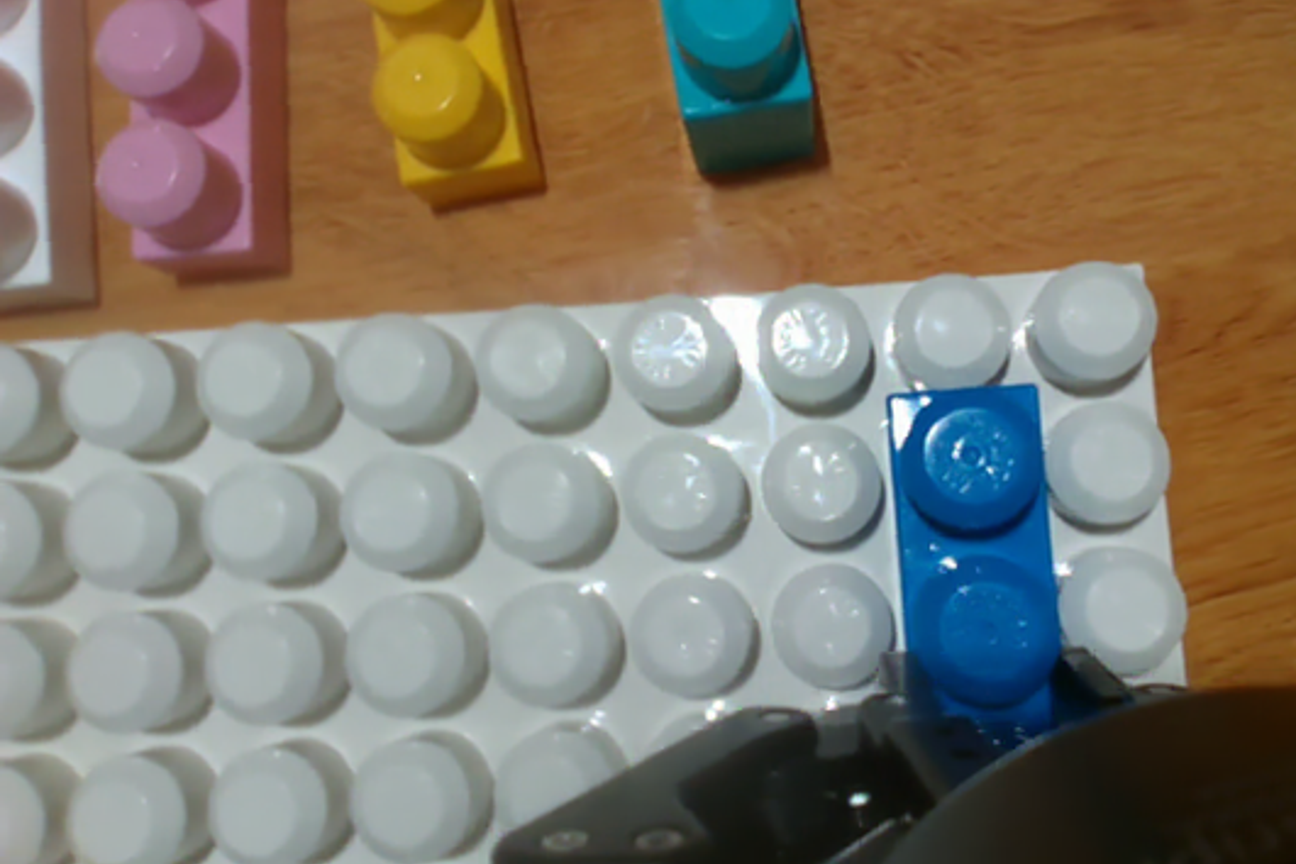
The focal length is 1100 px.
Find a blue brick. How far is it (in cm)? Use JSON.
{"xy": [713, 64], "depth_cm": 24.0}
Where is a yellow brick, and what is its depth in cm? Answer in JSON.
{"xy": [491, 174], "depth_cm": 28.0}
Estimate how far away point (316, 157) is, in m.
0.297
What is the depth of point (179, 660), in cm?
25.0
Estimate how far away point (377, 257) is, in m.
0.293
